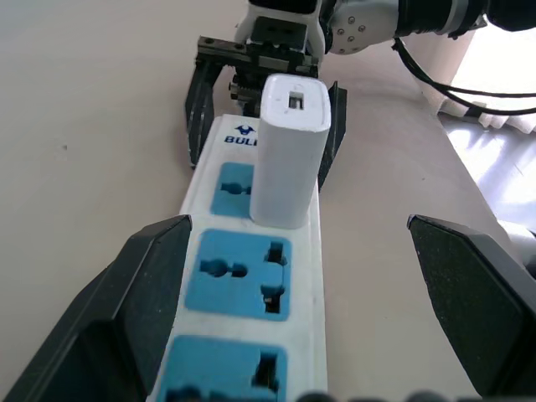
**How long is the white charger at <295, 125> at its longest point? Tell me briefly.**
Measured along its longest side, the white charger at <295, 125> is about 6.0 cm.

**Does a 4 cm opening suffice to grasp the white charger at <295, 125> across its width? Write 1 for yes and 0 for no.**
1

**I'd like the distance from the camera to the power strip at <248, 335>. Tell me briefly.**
The z-distance from the camera to the power strip at <248, 335> is 10.2 cm.

